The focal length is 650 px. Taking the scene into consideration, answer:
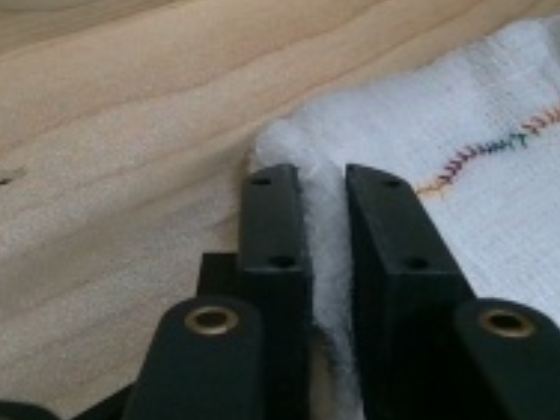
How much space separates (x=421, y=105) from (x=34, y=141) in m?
0.07

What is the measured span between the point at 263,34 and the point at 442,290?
0.272ft

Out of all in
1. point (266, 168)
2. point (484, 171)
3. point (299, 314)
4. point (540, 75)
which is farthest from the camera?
point (540, 75)

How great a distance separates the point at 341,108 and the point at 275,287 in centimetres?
5.3

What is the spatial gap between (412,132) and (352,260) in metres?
0.04

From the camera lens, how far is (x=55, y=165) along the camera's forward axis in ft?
0.36

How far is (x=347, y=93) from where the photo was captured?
5.03 inches

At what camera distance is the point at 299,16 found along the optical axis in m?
0.15

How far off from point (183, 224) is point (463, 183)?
0.169 feet

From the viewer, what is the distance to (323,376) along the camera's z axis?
8.8 cm

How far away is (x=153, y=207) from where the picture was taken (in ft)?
0.36

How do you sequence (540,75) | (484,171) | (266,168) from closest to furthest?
(266,168)
(484,171)
(540,75)

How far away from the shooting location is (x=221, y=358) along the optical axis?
0.212 feet

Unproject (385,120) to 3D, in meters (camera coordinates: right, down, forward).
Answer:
(0.020, -0.017, 0.123)

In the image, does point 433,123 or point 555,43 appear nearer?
point 433,123

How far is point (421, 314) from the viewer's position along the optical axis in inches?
3.01

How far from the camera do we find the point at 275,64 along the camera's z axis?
0.14 m

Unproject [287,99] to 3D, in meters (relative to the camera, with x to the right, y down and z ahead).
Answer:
(0.001, -0.022, 0.131)

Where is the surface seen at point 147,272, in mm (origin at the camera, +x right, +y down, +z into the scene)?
(-22, 10, 105)

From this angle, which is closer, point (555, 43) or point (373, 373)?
point (373, 373)

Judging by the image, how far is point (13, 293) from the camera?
97mm

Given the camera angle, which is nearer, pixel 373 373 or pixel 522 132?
pixel 373 373

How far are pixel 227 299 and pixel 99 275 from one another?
3.7 centimetres
